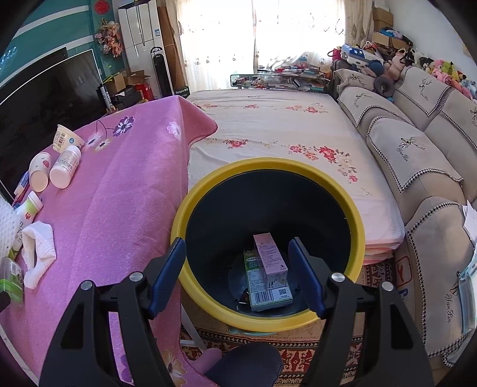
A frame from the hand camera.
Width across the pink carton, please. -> Probably around 3.8 cm.
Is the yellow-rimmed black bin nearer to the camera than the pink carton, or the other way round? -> Closer: the yellow-rimmed black bin
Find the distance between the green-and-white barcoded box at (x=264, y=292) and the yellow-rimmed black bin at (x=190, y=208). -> Close to 20.2 cm.
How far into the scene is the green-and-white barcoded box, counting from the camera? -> About 29.3 cm.
